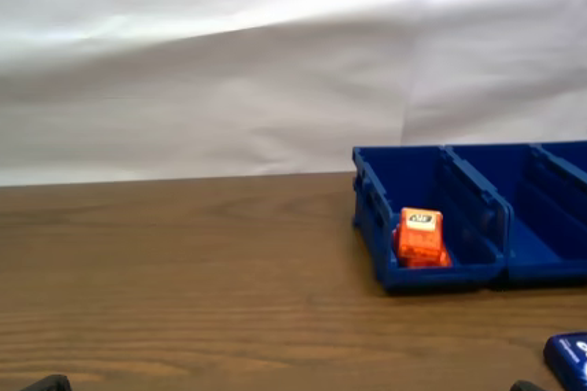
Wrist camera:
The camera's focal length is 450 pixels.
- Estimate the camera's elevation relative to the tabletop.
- 24.9 centimeters
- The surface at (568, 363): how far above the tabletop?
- 2.1 centimeters
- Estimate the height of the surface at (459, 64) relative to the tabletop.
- 14.1 centimeters
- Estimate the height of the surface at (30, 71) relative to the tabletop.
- 14.5 centimeters
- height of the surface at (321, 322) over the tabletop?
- 0.0 centimeters
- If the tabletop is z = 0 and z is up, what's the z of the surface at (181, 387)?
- 0.0 centimeters
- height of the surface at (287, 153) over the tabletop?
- 3.1 centimeters
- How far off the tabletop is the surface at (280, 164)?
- 1.6 centimeters
